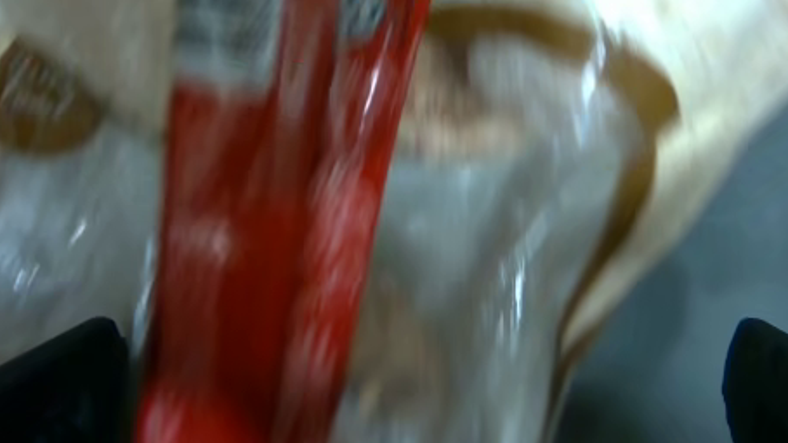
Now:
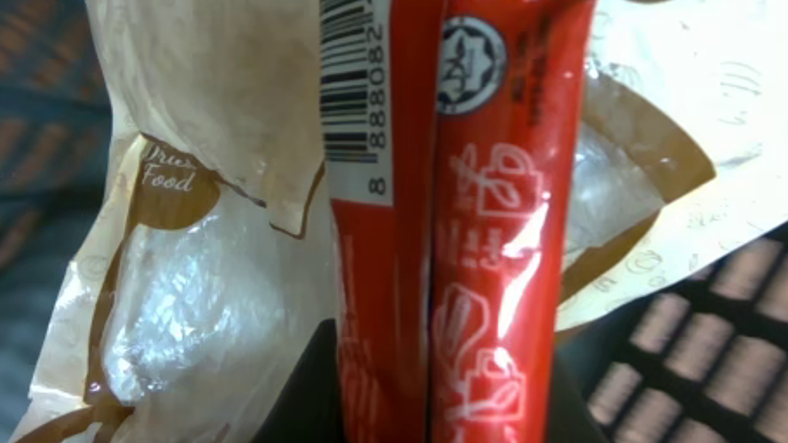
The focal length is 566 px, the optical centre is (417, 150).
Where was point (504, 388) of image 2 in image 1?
moved
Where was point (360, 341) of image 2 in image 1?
on the gripper
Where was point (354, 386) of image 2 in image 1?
on the gripper
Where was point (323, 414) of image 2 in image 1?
on the gripper
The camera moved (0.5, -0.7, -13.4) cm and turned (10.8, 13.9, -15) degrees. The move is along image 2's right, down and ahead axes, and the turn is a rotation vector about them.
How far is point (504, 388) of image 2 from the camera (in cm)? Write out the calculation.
In image 1: it moved, so can't triangulate
Depth by eye ~ 5.3 cm
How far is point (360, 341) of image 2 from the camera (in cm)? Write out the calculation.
In image 1: it moves with the camera, so can't triangulate
Depth by eye ~ 5.8 cm
